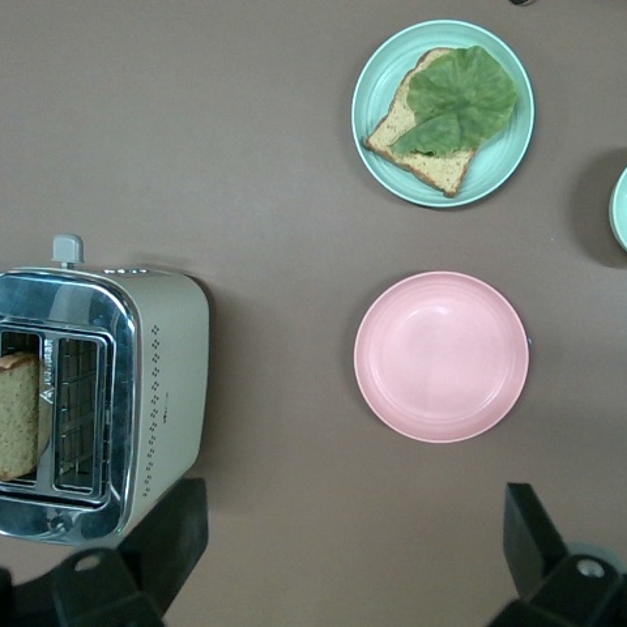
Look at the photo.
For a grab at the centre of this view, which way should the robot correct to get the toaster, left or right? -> Left
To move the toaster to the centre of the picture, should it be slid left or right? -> Right
